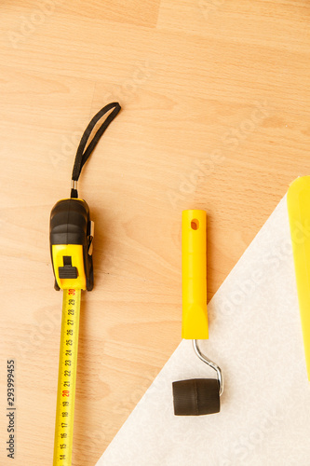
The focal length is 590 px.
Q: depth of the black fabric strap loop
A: 24.3 inches
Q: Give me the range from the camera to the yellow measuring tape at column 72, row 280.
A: 22.6 inches
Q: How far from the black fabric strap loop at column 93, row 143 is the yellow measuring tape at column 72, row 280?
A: 5.9 inches
